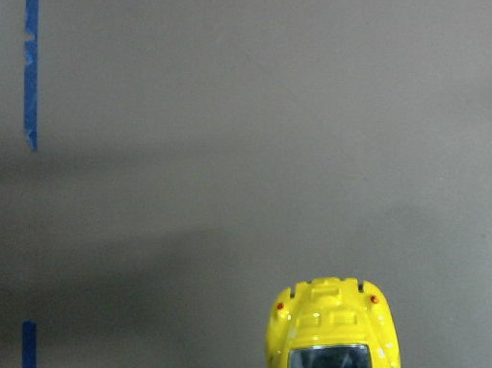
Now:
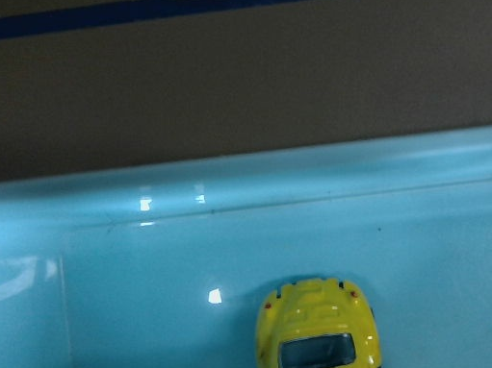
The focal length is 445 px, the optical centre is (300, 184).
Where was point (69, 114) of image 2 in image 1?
out of view
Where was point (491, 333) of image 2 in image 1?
out of view
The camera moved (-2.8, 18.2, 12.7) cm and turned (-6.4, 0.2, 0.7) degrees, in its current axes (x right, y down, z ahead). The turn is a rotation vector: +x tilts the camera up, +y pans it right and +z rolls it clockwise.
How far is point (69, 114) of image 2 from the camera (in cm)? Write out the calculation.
Match in image 1: out of view, so can't triangulate
Estimated depth ≈ 19.5 cm
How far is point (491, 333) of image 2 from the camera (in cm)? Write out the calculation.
Match in image 1: out of view, so can't triangulate
Estimated depth ≈ 18.3 cm
